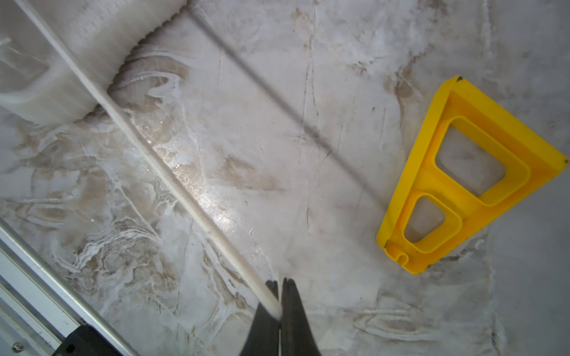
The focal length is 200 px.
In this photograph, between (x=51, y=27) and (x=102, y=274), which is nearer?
(x=51, y=27)

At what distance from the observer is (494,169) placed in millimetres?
154

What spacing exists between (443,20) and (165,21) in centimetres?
21.3

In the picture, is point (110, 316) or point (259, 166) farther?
point (110, 316)

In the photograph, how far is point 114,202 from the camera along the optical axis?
17.9 centimetres

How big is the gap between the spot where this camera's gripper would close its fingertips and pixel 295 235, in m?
0.077

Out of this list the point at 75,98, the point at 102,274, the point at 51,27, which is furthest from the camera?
the point at 102,274

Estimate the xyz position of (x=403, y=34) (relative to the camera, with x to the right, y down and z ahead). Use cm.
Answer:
(9.2, -9.9, 14.9)

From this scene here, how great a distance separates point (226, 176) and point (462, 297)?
8.71 inches

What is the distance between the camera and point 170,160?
172 millimetres

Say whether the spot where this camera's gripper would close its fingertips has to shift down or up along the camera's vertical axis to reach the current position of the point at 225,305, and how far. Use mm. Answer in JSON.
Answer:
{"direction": "down", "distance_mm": 59}

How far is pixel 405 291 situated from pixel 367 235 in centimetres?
5.6

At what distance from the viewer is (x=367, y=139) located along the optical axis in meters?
0.159

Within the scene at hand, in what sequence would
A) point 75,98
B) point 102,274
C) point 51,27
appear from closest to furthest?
point 51,27, point 75,98, point 102,274

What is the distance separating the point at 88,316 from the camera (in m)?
0.193

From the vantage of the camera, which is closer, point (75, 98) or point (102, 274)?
point (75, 98)

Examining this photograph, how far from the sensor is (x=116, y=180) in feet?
0.581

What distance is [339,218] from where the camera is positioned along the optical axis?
6.59 inches

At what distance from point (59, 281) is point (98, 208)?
0.276ft

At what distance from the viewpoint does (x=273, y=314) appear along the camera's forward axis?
7.1 centimetres

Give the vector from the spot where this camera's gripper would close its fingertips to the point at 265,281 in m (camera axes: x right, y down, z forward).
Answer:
(-0.014, 0.036, 0.082)

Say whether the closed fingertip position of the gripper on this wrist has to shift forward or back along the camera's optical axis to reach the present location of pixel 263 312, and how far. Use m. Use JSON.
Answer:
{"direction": "back", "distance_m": 0.023}

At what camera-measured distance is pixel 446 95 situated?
0.455 ft

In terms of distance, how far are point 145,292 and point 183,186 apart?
10.3 centimetres

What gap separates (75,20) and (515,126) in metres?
0.297

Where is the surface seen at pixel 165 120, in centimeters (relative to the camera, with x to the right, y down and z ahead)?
(-9.8, -4.4, 16.8)

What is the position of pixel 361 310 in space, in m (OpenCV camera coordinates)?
(0.071, 0.110, 0.175)
